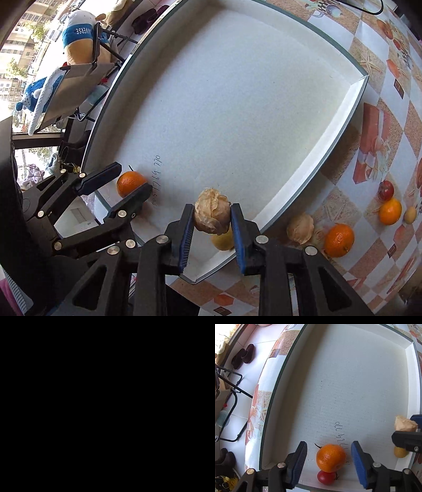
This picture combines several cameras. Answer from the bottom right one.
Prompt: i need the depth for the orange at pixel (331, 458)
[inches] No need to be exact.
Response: ~4 inches

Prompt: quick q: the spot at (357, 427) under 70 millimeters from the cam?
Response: no

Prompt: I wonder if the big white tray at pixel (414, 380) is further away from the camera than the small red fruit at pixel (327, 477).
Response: yes

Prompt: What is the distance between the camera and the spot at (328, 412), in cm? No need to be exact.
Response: ~15 centimeters

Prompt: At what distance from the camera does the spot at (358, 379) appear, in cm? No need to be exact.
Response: ~15 centimeters

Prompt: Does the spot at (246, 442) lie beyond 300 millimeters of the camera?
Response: no

